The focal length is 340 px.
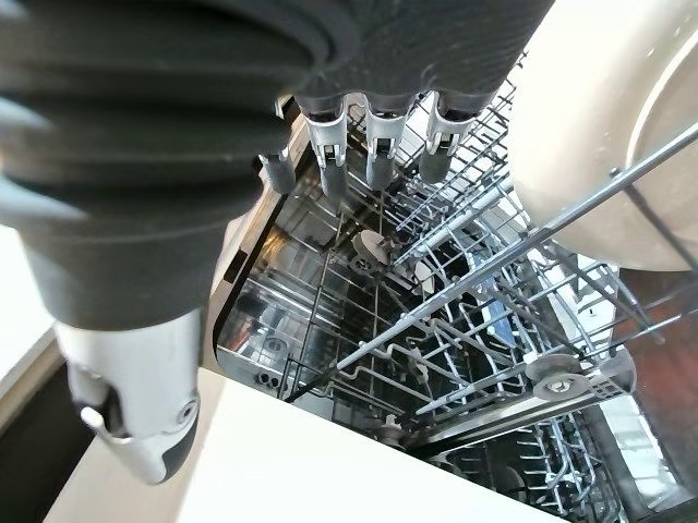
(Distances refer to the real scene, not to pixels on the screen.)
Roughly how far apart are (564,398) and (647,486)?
9.07 inches

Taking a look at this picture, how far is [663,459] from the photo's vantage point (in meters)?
0.315

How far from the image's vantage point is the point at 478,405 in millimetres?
254

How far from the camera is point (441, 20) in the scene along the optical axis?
69 mm

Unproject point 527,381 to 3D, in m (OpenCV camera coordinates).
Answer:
(0.122, 0.065, 0.217)

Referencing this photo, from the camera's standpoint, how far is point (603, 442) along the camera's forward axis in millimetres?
369

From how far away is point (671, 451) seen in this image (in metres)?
0.311

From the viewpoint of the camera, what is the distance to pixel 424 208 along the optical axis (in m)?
0.477

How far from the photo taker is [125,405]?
0.224 ft

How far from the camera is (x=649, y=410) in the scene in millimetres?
339

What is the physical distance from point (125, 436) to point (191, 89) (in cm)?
6.9

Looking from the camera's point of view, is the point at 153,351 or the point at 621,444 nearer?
the point at 153,351

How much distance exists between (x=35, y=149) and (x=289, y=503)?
0.143 meters

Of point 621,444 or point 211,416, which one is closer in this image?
point 211,416

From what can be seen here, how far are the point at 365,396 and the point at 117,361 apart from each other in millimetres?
254

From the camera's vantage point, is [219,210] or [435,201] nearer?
[219,210]

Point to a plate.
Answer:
(610,120)

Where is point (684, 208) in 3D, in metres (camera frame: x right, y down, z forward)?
(0.152, -0.031, 0.147)
